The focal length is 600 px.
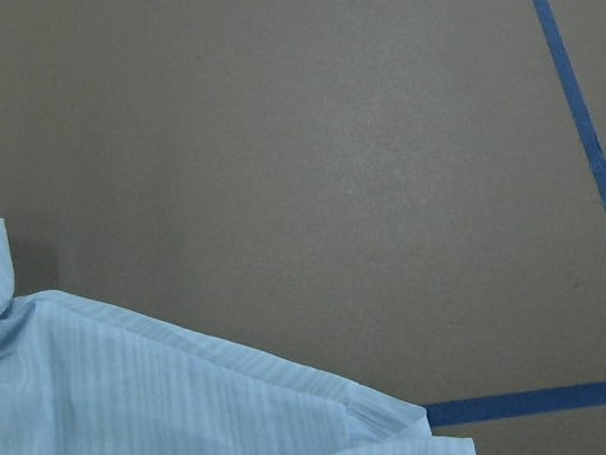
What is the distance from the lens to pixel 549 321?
11.06 inches

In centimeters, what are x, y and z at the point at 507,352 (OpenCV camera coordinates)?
(9.5, 5.8, 27.5)

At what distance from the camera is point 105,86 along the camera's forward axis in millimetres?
341

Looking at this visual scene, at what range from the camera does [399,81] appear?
13.50 inches

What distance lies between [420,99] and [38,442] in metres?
0.251

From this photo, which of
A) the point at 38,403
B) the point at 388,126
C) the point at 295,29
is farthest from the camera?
the point at 295,29

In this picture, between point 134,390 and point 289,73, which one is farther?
point 289,73

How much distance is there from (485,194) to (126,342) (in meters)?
0.190

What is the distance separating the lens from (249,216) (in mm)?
306

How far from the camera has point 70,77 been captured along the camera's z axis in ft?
1.129

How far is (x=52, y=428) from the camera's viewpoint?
0.259 metres

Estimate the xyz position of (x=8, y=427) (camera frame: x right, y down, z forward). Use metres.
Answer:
(-0.121, 0.082, 0.260)

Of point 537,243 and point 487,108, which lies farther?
point 487,108

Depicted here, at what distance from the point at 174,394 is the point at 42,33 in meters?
0.228

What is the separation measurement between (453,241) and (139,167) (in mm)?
166

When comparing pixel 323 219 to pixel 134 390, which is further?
pixel 323 219

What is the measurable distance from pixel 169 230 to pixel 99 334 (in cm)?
5.9

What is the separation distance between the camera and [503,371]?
0.891ft

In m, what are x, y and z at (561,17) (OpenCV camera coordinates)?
(0.162, -0.132, 0.364)

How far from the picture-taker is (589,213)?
1.002ft

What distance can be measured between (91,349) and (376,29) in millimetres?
238

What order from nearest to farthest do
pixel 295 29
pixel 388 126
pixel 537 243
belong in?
pixel 537 243 < pixel 388 126 < pixel 295 29

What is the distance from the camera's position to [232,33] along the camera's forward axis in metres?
0.358
